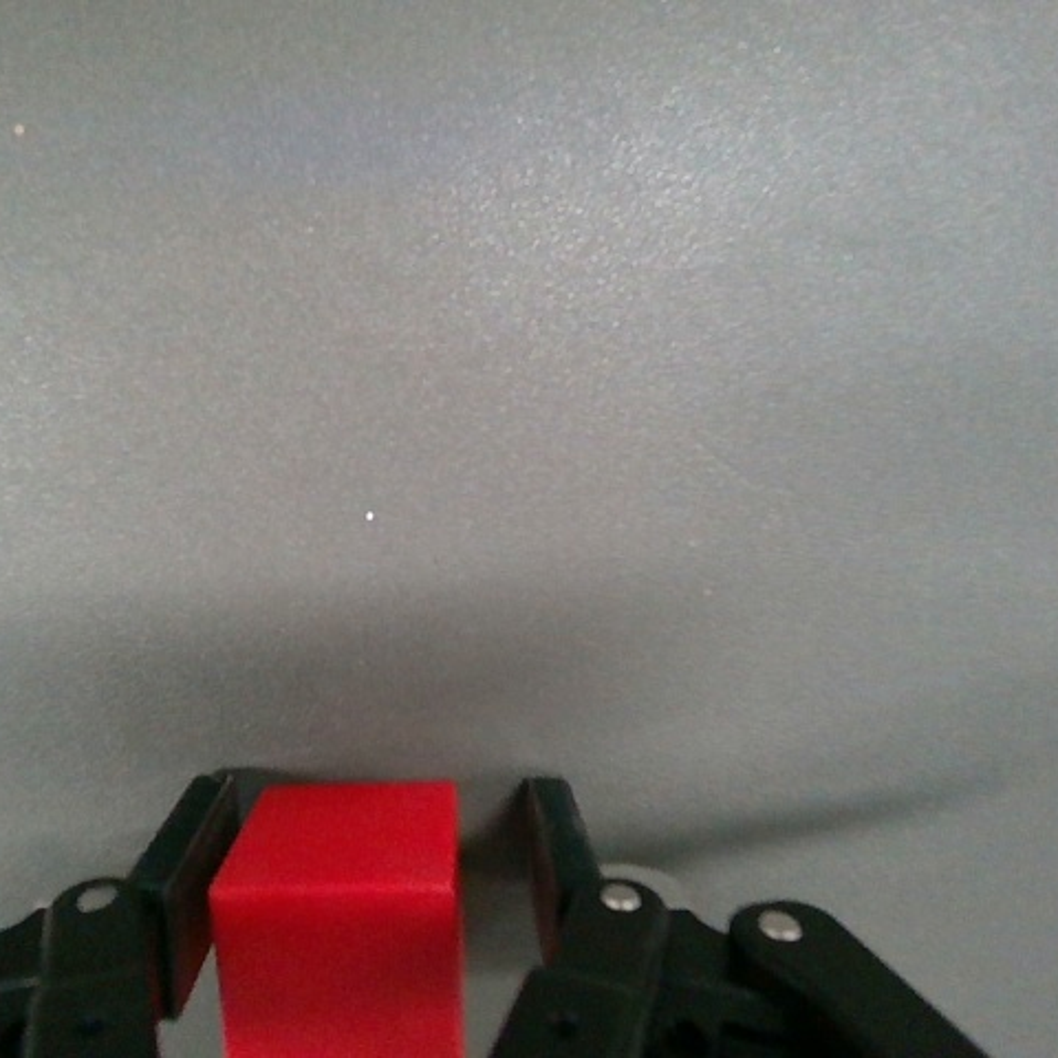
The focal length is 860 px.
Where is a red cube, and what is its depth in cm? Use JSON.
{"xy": [336, 909], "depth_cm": 11.7}
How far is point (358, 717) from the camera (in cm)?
15.1
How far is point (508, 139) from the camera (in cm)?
14.0
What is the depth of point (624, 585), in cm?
14.7
